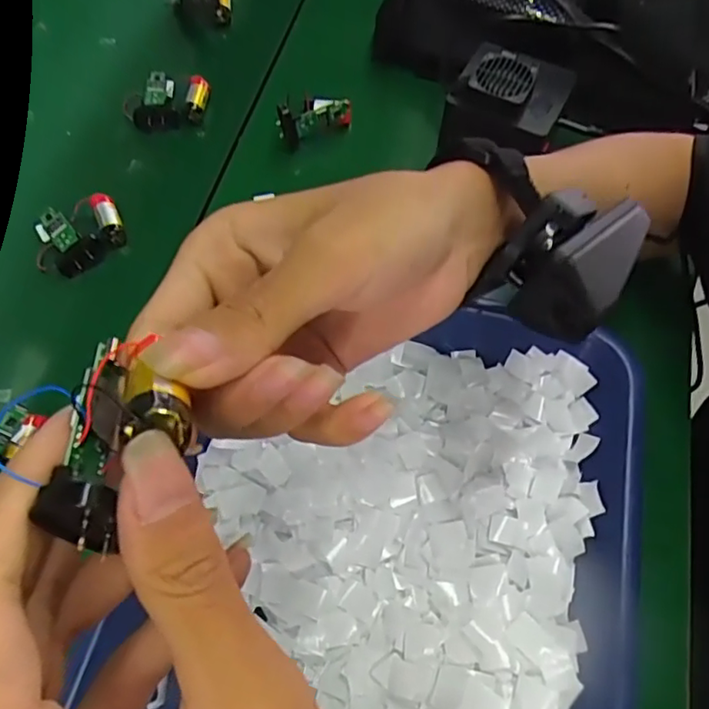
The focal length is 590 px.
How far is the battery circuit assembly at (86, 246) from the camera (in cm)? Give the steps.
Endpoints: (36, 262), (126, 233)
Real size: about 6.5 cm
Size in pixels = sqrt((126 - 36)^2 + (262 - 233)^2) = 95 px
Depth = focal length * real size / size in pixels = 590 * 6.5 / 95 = 40.4 cm
